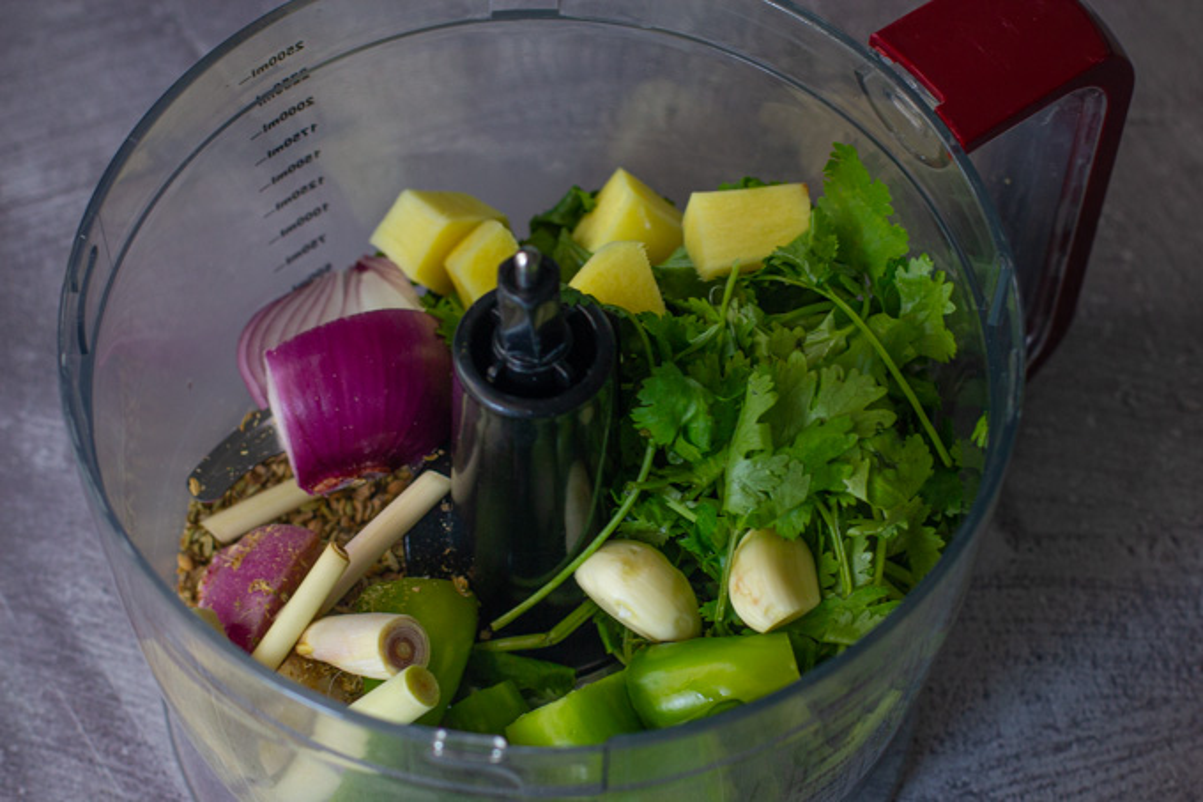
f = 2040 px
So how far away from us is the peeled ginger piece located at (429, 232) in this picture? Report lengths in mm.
That's 521 mm.
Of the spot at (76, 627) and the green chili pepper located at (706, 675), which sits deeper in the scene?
It's the spot at (76, 627).
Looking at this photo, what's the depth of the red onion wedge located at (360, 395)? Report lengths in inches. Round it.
Close to 20 in.
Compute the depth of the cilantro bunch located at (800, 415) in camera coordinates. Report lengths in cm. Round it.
45 cm.
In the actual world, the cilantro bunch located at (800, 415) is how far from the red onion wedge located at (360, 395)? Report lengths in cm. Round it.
Somewhere around 11 cm.
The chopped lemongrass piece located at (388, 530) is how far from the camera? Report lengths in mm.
Approximately 497 mm.
